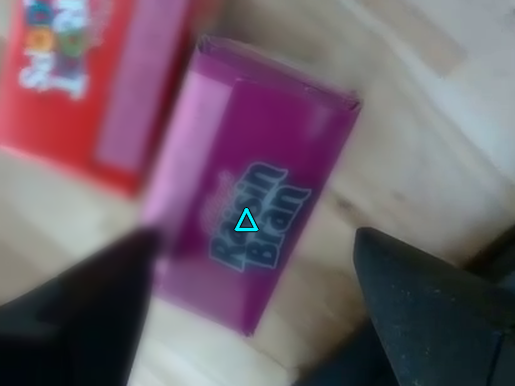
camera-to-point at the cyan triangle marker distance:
10 centimetres
